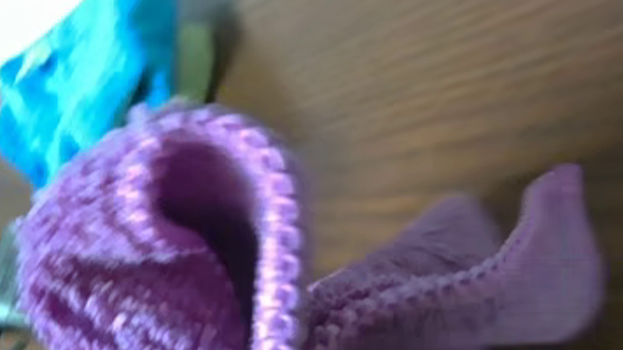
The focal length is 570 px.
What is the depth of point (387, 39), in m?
0.26
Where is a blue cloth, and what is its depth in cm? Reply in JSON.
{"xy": [97, 67], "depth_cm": 34.6}
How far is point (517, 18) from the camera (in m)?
0.21
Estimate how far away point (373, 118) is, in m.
0.25
